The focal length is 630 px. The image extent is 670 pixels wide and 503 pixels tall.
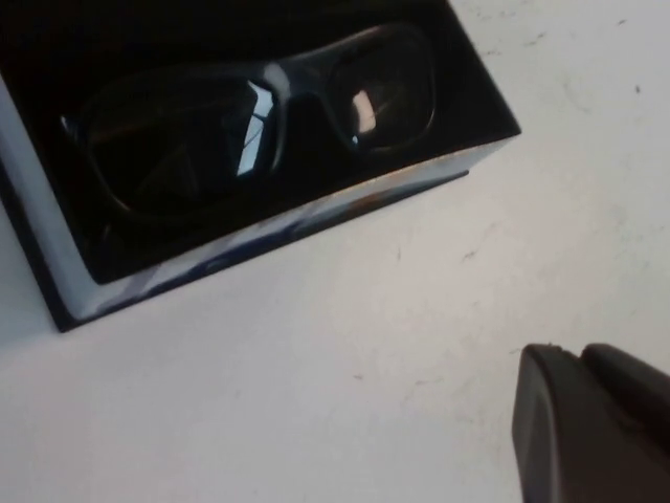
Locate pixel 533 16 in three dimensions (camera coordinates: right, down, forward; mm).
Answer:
(99, -120, 314)

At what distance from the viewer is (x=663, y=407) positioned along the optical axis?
8.7cm

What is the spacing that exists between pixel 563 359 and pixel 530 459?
0.02 metres

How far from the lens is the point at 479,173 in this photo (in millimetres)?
259

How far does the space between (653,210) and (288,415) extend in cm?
21.8

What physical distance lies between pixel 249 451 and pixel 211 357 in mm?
28

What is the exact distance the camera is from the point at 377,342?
20.7 cm

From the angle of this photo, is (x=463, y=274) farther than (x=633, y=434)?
Yes

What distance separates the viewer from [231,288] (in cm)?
19.3

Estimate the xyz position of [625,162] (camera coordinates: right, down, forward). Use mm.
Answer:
(142, -47, 309)

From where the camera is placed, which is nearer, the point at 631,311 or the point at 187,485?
the point at 187,485

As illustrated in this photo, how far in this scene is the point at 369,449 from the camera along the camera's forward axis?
194 mm

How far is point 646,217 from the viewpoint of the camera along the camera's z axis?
30.2 cm

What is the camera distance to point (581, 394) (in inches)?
3.52

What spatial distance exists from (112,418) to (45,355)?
0.081 ft

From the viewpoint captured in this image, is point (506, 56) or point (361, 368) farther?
point (506, 56)

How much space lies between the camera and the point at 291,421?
187 millimetres
